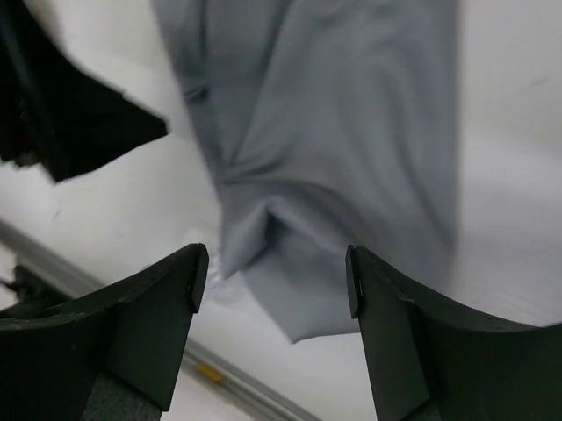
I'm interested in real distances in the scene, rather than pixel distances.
Between pixel [486, 272] and pixel [412, 324], the distance is 20.7 cm.
In this image, the depth of pixel [25, 146] is roughly 19.3 cm.
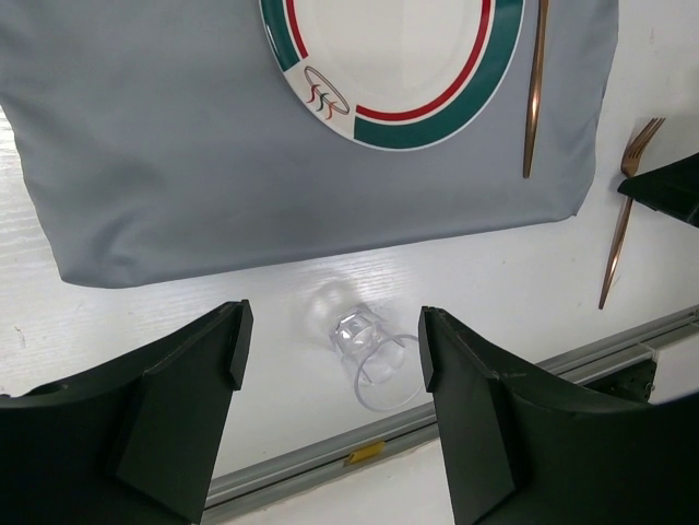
Between pixel [37, 154] and pixel [475, 505], the distance is 26.9 cm.
In this image, the depth of pixel [324, 60] is roughly 28.5 cm.
